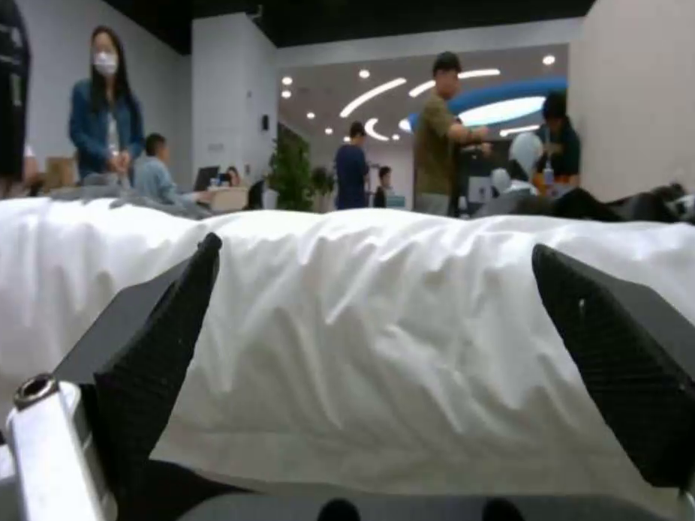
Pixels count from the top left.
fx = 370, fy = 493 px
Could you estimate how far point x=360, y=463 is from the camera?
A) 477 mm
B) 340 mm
B)

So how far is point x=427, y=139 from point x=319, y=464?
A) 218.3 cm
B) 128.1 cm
A)

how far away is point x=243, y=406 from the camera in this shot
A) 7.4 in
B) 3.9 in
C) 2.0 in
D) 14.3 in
D)

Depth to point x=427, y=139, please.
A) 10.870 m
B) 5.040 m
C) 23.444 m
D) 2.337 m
D)

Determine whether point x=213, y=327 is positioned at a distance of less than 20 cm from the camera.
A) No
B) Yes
A)

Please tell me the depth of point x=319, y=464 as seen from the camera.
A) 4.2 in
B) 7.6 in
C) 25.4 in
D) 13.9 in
D)

